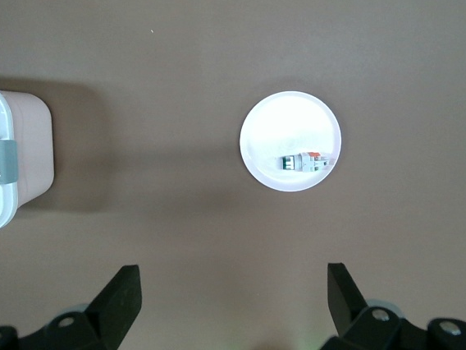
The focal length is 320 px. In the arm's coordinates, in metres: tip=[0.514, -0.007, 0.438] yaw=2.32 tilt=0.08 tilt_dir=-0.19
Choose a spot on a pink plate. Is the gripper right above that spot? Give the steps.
Pink plate: pixel (274, 120)
Spot straight below the gripper: (261, 148)
Gap right in the picture ≈ 0.024 m
Gap up in the picture ≈ 0.053 m
Picture right, in the arm's axes = (cos(yaw), sin(yaw)) = (cos(2.32), sin(2.32)) = (-0.681, 0.732)
Picture up, in the arm's axes = (-sin(yaw), cos(yaw)) = (-0.732, -0.681)
Move = gap right * picture right + gap up * picture up = 0.024 * (-0.681, 0.732) + 0.053 * (-0.732, -0.681) = (-0.055, -0.019) m
Goal = tip + move = (0.514, -0.007) + (-0.055, -0.019) = (0.459, -0.026) m
Distance to move = sqrt((-0.055)^2 + (-0.019)^2) = 0.058 m
Lined up (within 0.02 m)? 0.058 >= 0.02, so no
